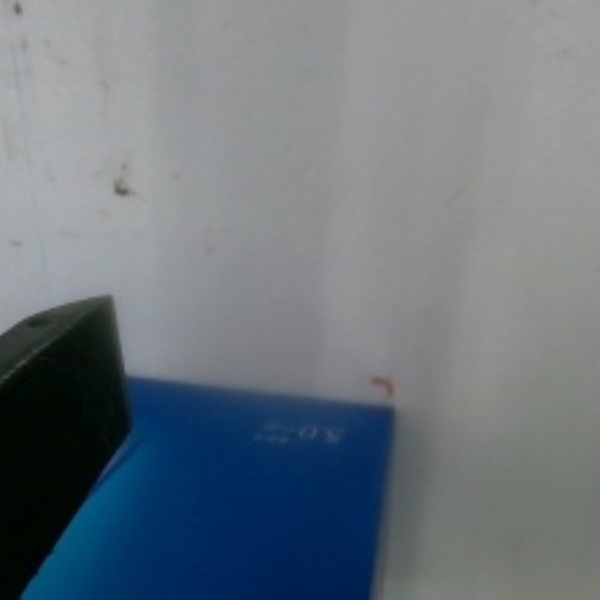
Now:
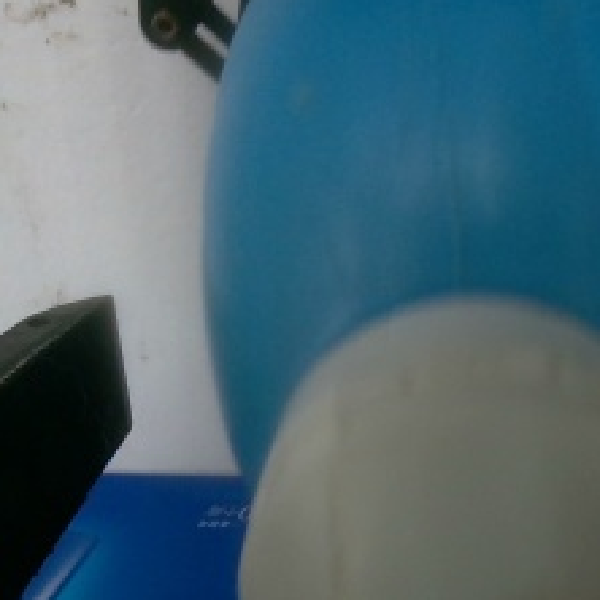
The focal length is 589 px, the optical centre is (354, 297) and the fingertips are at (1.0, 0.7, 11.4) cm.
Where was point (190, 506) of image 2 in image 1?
[243, 419]
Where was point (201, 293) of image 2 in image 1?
[286, 180]
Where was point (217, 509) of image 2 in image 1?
[274, 425]
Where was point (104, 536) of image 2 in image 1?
[148, 437]
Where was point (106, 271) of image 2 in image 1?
[179, 148]
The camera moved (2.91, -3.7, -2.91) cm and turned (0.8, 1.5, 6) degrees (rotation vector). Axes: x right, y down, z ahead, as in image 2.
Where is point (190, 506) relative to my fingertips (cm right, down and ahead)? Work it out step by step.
Match in image 1: (243, 419)
Lens distortion: small
Corrected for the turn = (243, 419) rotated by (-0.8, -1.5, -6) degrees = (241, 440)
Disparity in y = 440 - 506 = -66 px
Pixels from centre = 440 - 297 = 143 px
Depth = (focal length · move down - pixels from centre · move ahead) / disparity = (589 · (-3.7) - 143 · (-2.91)) / (-66) = (-2179.3 - (-416.13)) / (-66) = -1763.17 / (-66) = 26.7 cm
Right of the camera = (x - centre x) · depth / focal length = (190 - 354) · 26.7 / 589 = -7.4 cm
Down from the camera = (y - centre y) · depth / focal length = (506 - 297) · 26.7 / 589 = 9.5 cm
From the fingertips = (right, down, depth) - fingertips = (-7.4, 9.5, 26.7) - (1.0, 0.7, 11.4) = (-8.4, 8.8, 15.3) cm
Would the fingertips close on that exact spot? no
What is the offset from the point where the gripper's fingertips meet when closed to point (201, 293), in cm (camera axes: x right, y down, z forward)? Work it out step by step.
Match in image 1: (286, 180)
Lens distortion: small
Corrected for the turn = (286, 180) rotated by (-0.8, -1.5, -6) degrees = (259, 197)
Disparity in y = 197 - 293 = -96 px
Pixels from centre = 197 - 297 = -100 px
Depth = (focal length · move down - pixels from centre · move ahead) / disparity = (589 · (-3.7) - (-100) · (-2.91)) / (-96) = (-2179.3 - 291) / (-96) = -2470.3 / (-96) = 25.7 cm
Right of the camera = (x - centre x) · depth / focal length = (201 - 354) · 25.7 / 589 = -6.7 cm
Down from the camera = (y - centre y) · depth / focal length = (293 - 297) · 25.7 / 589 = -0.2 cm
From the fingertips = (right, down, depth) - fingertips = (-6.7, -0.2, 25.7) - (1.0, 0.7, 11.4) = (-7.7, -0.9, 14.3) cm
Would the fingertips close on that exact spot? no
